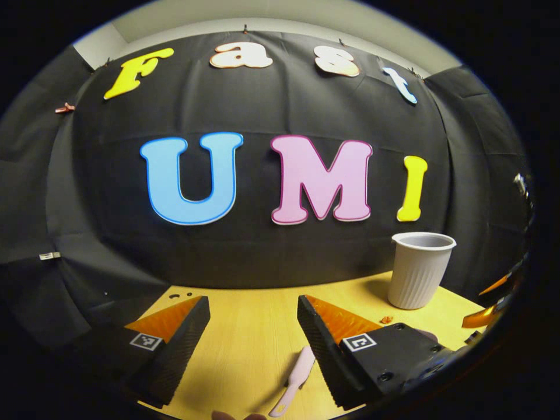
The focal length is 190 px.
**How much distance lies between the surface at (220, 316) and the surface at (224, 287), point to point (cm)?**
16.0 centimeters

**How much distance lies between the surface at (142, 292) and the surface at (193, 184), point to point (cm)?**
51.8 centimeters

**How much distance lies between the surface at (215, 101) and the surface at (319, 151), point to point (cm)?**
36.7 centimeters

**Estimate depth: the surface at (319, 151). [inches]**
21.7 inches

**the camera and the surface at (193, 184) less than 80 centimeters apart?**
yes

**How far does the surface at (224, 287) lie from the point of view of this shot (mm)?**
591 millimeters

